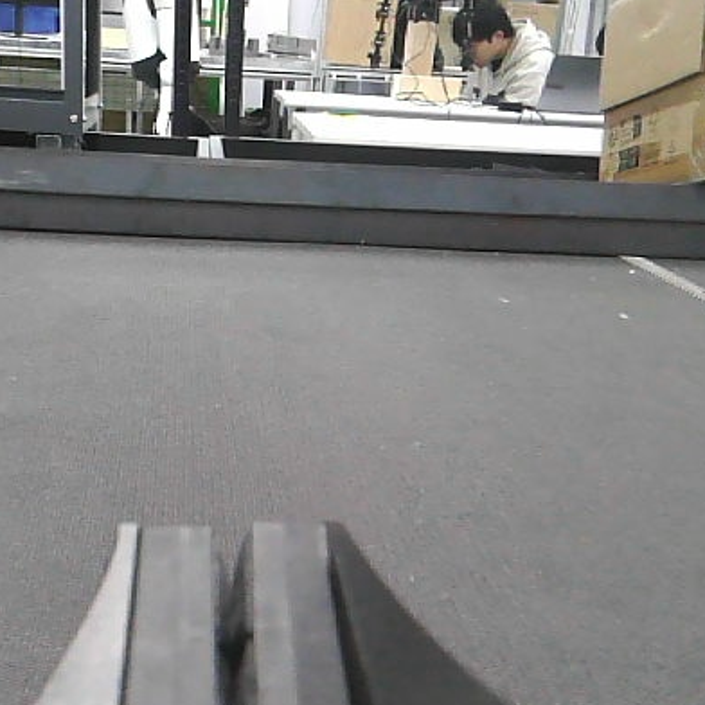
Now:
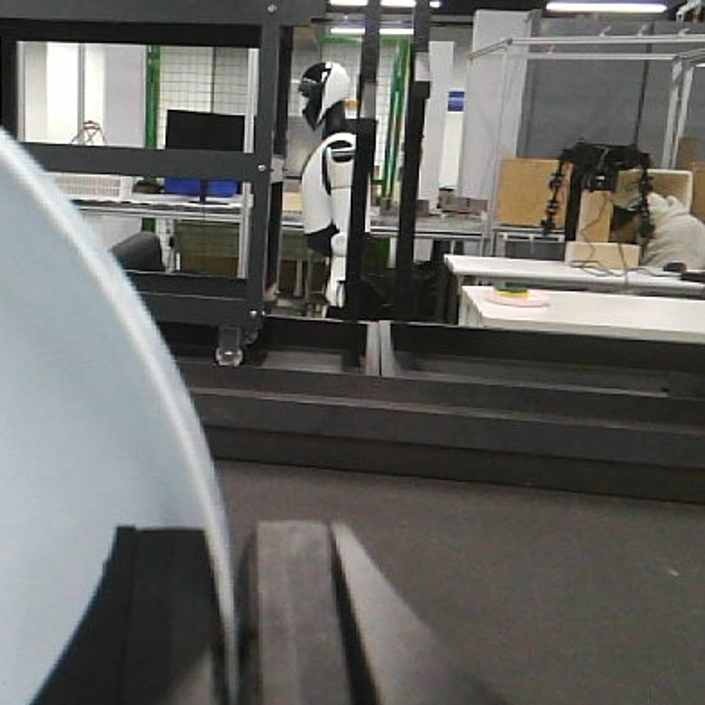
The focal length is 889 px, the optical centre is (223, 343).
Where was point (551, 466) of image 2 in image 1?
[383, 222]
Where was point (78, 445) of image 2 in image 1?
out of view
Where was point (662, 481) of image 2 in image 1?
[491, 232]
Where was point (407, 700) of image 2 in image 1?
on the gripper
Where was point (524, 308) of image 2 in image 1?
[353, 128]
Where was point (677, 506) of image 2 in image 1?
[504, 255]
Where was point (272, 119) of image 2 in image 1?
out of view
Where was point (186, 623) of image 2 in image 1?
on the gripper
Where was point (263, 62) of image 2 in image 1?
out of view
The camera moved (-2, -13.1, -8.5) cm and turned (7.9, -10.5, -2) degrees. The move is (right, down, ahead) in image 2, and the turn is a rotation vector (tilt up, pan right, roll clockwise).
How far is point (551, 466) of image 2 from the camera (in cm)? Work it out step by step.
Match in image 1: (383, 222)
Lens distortion: small
With the camera's turn undone = (383, 222) rotated by (-7.9, 10.5, 2) degrees = (559, 351)
Parallax in y = 351 − 466 = -115 px
Pixels from centre = 351 − 343 = 8 px
Depth = (focal length × move down − pixels from centre × move ahead) / parallax = (889 × (-13.1) − 8 × (-8.5)) / (-115) = (-11645.9 − (-68)) / (-115) = -11577.9 / (-115) = 100.7 cm
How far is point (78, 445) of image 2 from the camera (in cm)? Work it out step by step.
Match in image 1: out of view, so can't triangulate
Depth ≈ 13.4 cm
